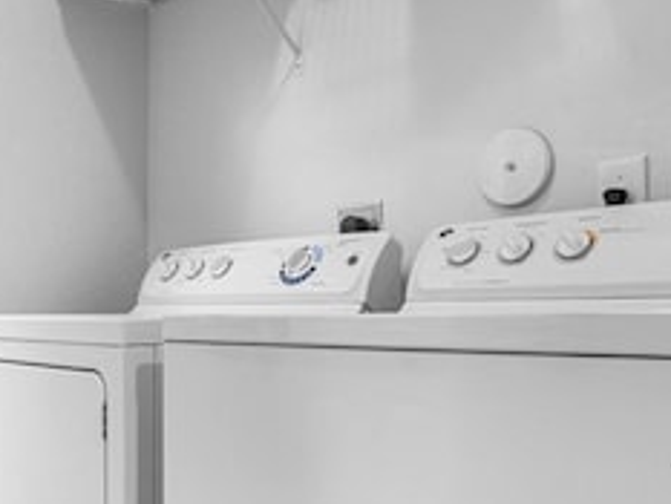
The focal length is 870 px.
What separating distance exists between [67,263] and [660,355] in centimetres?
175

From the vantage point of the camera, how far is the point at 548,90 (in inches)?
69.6

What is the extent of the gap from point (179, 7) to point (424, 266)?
1.21m

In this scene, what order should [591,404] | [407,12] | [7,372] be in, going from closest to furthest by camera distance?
[591,404]
[7,372]
[407,12]

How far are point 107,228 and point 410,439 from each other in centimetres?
162

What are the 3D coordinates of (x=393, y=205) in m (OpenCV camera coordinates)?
(0.11, -0.09, 1.96)

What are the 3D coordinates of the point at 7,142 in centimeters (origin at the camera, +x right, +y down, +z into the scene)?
(-84, -29, 214)

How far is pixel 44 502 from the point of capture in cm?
141

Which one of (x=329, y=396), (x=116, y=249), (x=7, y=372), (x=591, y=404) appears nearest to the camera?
(x=591, y=404)

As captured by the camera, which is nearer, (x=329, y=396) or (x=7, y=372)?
(x=329, y=396)

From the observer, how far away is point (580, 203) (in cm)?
171

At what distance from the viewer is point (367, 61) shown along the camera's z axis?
2027 millimetres

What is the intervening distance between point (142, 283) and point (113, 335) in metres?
1.07

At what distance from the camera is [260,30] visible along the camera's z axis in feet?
7.36

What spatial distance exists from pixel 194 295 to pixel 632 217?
98cm

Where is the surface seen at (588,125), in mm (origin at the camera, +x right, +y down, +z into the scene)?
(421, -216, 1717)

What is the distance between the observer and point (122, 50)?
2.46 meters

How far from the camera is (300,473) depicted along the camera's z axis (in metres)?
1.04

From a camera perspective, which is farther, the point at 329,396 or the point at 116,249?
the point at 116,249

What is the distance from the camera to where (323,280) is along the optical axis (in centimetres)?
184

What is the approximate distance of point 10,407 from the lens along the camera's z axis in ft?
4.90

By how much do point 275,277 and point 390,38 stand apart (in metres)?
0.56
